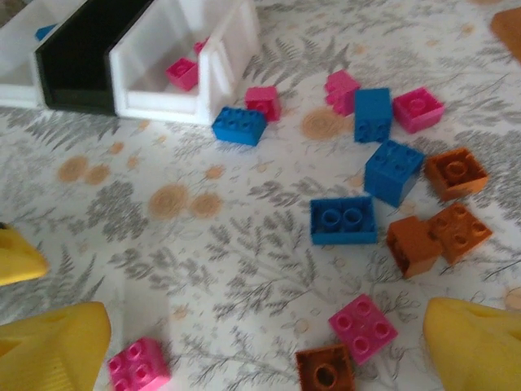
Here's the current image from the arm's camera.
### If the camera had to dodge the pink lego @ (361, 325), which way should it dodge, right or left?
left

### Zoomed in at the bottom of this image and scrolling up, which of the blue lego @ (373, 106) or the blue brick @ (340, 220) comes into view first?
the blue brick

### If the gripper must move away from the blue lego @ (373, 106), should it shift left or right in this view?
left

